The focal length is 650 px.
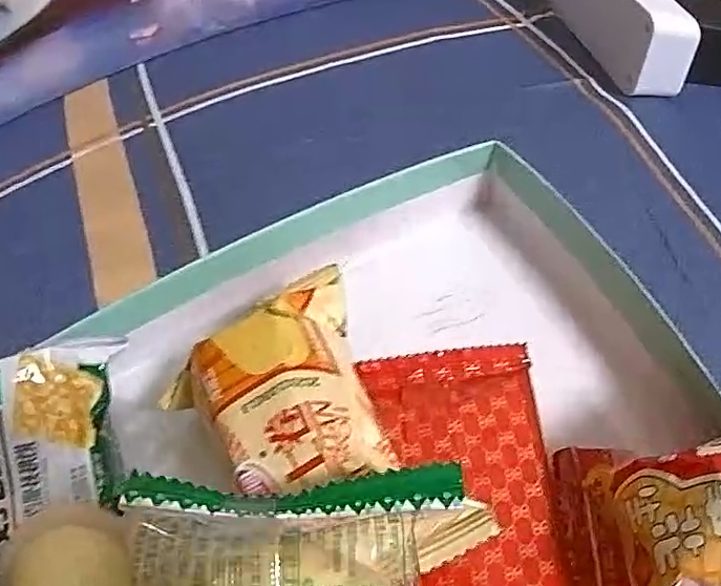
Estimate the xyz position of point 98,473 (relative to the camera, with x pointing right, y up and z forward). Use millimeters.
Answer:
(-75, -49, 168)

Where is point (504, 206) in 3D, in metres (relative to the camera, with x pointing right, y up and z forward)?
(0.054, 0.034, 0.240)

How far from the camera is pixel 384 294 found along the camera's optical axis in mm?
228

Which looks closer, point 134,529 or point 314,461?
point 134,529

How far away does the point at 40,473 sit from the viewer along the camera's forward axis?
165 mm

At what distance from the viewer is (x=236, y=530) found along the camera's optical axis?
0.344 ft

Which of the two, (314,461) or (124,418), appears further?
(124,418)

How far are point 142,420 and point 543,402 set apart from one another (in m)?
0.133

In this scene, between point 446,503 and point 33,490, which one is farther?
point 33,490

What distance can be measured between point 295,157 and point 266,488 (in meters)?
0.173

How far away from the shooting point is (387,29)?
1.100 feet

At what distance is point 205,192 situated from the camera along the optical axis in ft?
0.885

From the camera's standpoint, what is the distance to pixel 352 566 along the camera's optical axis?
10.3 cm

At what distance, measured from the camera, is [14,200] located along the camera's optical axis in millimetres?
285

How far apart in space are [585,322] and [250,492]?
13.2cm

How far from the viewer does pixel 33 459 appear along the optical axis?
0.166m

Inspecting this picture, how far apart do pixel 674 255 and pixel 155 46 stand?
0.925 ft
